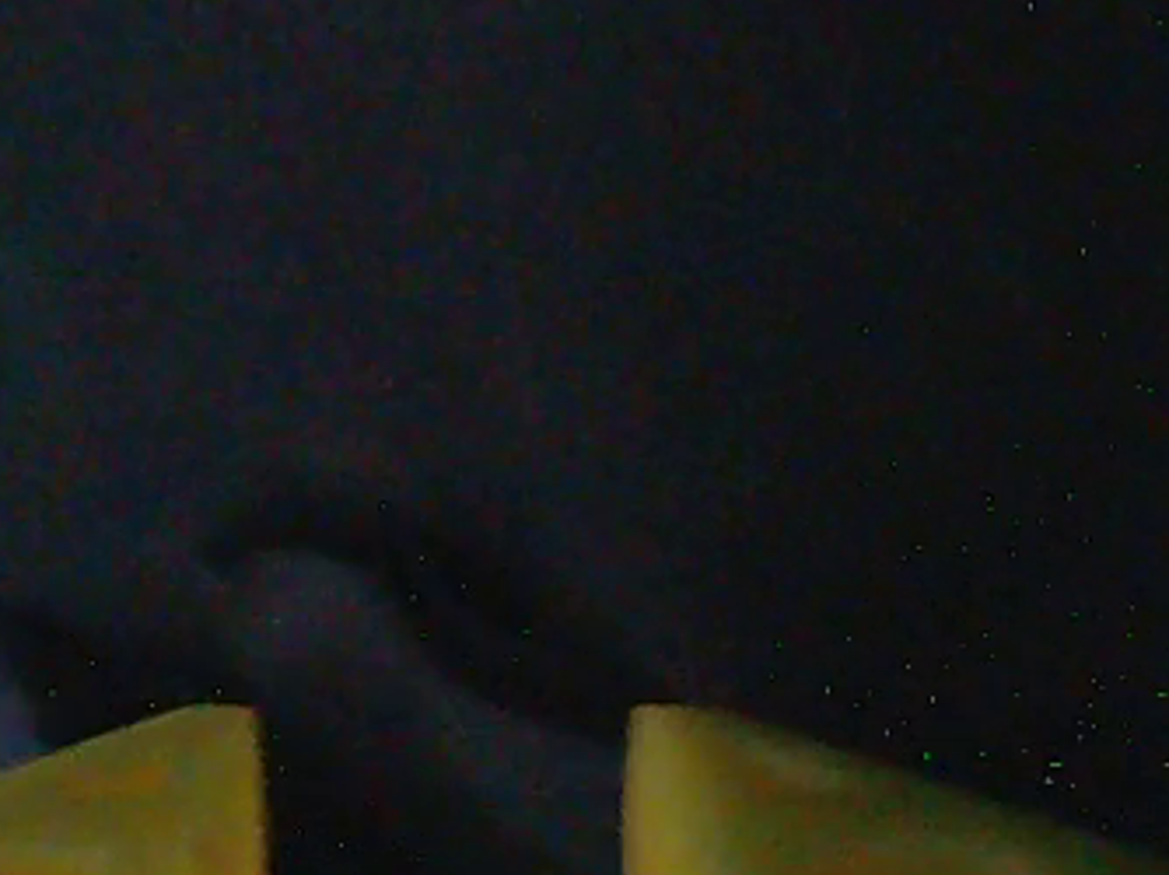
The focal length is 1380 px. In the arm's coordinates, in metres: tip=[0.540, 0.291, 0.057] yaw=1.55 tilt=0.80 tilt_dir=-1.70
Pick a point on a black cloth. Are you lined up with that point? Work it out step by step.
Black cloth: at (547, 71)
Where the gripper would land if it went straight down: (752, 555)
Error right in the picture: about -0.023 m
Error up in the picture: about 0.038 m
Picture right, in the arm's axes = (cos(yaw), sin(yaw)) = (cos(1.55), sin(1.55)) = (0.021, 1.000)
Picture up, in the arm's axes = (-sin(yaw), cos(yaw)) = (-1.000, 0.021)
Move = error right * picture right + error up * picture up = -0.023 * (0.021, 1.000) + 0.038 * (-1.000, 0.021) = (-0.038, -0.022) m
New position = tip + move = (0.540, 0.291) + (-0.038, -0.022) = (0.502, 0.269) m
Length of the move = sqrt((-0.038)^2 + (-0.022)^2) = 0.044 m
Lined up (within 0.02 m)? 0.044 >= 0.02, so no
